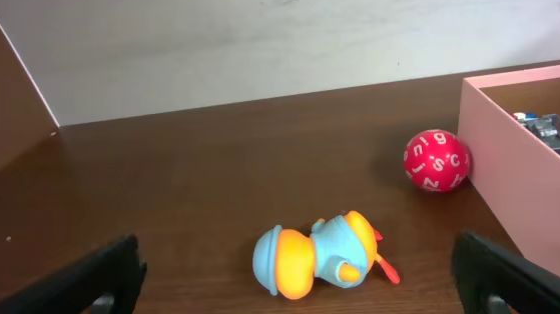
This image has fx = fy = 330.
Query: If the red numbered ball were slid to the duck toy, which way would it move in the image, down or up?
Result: down
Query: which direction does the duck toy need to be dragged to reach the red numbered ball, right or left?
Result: right
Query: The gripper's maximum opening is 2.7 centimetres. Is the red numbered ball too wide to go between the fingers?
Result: yes
